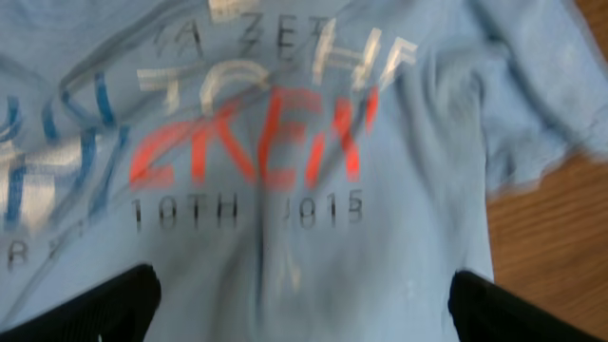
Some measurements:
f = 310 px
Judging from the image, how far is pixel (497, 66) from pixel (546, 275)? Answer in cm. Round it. approx 15 centimeters
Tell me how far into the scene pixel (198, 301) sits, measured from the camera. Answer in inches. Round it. It's 7 inches away.
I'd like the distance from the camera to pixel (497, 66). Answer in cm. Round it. 20 centimeters from the camera.
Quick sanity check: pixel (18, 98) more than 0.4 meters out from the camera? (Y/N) N
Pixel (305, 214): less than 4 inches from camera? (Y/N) N
